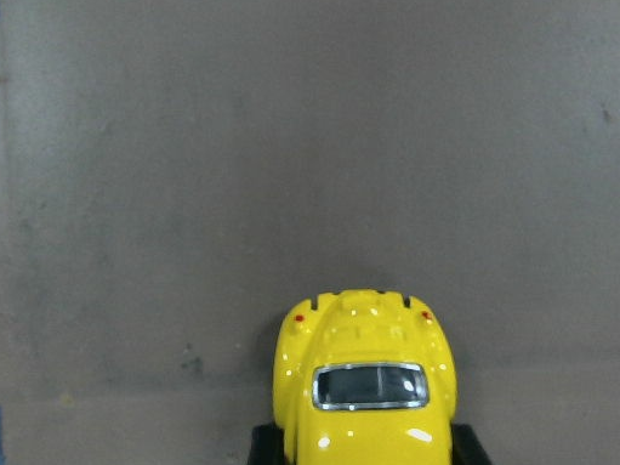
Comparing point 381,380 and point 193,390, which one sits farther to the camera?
point 193,390

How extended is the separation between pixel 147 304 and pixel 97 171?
0.040 m

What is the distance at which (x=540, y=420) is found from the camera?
0.162 meters

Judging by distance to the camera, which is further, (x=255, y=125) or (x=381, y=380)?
(x=255, y=125)

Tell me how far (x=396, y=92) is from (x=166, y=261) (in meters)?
0.083

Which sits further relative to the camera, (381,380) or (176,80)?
(176,80)

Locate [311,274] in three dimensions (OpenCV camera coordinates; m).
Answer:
(0.000, 0.012, 0.162)

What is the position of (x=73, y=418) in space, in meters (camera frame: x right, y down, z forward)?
(-0.067, 0.052, 0.158)

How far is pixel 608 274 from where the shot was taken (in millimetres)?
165

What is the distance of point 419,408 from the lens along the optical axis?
0.128 m

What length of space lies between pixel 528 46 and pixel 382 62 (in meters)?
0.044

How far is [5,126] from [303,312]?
100 millimetres

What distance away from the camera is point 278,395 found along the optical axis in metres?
0.144

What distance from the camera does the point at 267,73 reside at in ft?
0.542

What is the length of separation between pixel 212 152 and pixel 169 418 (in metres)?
0.077

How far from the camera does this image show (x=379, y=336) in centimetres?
13.8

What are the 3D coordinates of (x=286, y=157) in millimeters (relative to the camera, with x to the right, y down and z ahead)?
(-7, -22, 164)

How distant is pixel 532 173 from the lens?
0.166 metres

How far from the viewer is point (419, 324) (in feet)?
0.478

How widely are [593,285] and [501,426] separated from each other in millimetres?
50

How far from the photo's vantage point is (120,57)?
6.46 inches
